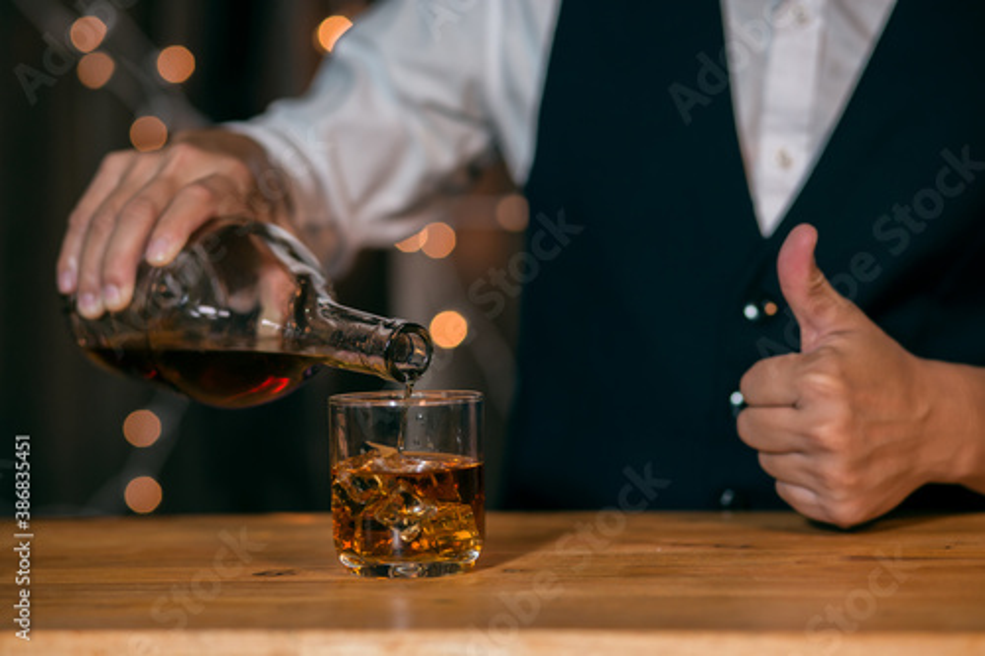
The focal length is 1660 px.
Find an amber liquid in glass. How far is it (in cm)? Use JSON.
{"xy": [408, 509], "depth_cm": 86.7}
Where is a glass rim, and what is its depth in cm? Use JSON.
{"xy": [402, 400], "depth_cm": 88.7}
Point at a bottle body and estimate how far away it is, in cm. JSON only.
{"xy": [247, 322], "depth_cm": 97.7}
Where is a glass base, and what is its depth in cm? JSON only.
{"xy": [404, 568], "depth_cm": 87.7}
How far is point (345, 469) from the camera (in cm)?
88.4
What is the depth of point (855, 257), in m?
1.156
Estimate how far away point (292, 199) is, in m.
1.223
